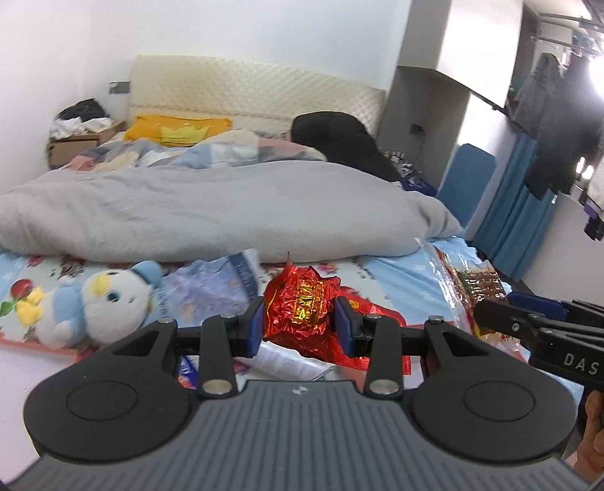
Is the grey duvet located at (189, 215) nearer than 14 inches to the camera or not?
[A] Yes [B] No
B

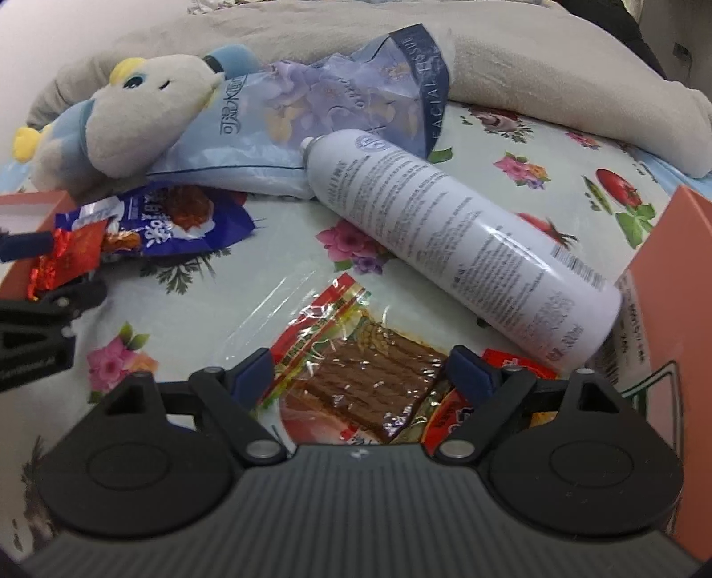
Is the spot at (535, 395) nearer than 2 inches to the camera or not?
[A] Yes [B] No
B

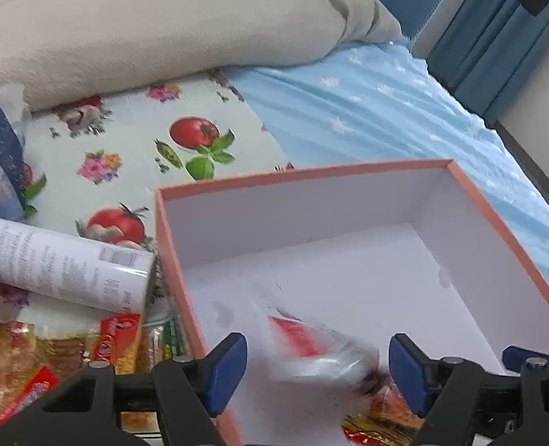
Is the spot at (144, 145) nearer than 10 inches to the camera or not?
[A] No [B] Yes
A

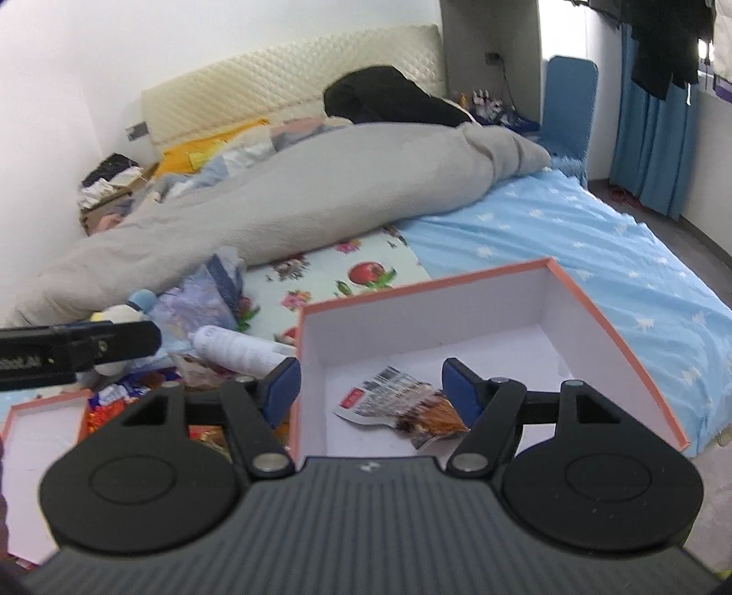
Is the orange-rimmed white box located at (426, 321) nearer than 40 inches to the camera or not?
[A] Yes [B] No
A

